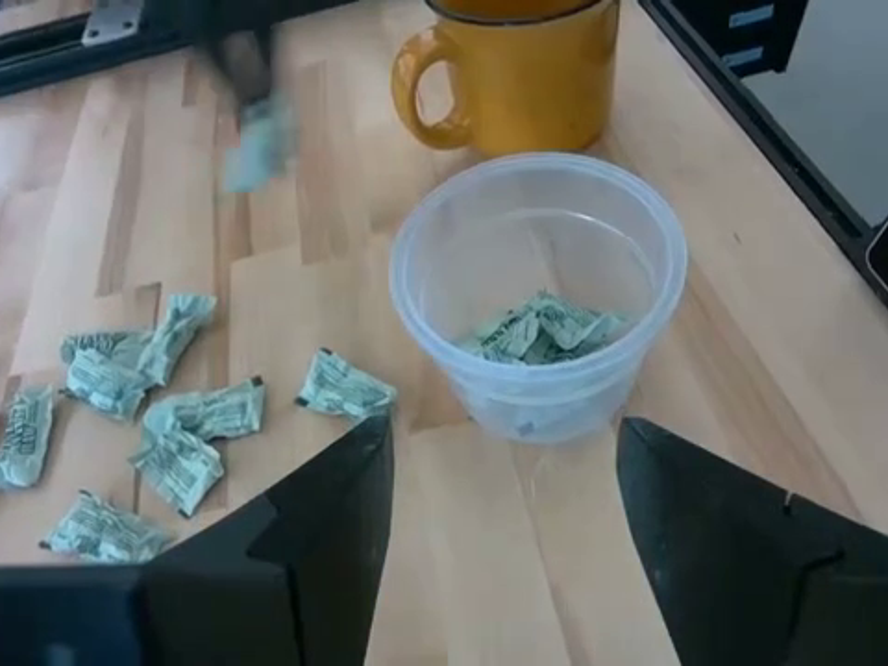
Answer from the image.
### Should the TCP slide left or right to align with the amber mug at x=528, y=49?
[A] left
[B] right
[B] right

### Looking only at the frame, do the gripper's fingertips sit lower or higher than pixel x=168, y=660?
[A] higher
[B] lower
[A] higher

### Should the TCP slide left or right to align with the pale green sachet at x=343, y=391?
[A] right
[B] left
[B] left

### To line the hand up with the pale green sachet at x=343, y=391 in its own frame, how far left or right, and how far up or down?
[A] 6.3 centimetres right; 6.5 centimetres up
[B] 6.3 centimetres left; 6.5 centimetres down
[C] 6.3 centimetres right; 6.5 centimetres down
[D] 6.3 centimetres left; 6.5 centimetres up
[B] 6.3 centimetres left; 6.5 centimetres down

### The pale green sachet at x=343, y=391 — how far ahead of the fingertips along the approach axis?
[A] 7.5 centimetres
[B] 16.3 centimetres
[B] 16.3 centimetres

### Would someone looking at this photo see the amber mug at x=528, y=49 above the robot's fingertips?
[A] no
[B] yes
[B] yes

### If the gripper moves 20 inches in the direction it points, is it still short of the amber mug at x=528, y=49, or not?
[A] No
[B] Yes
[A] No

